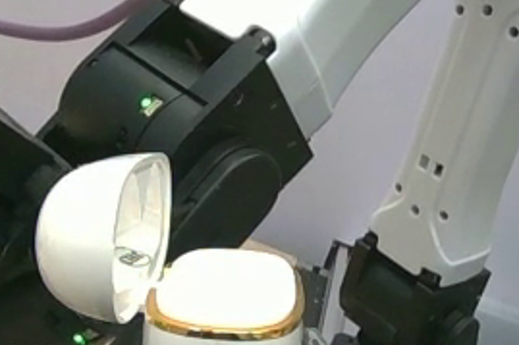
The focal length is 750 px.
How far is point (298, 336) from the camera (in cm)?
10.4
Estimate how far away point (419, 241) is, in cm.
44.5
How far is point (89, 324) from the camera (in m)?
0.246
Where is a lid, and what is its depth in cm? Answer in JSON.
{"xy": [103, 226], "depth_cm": 11.6}
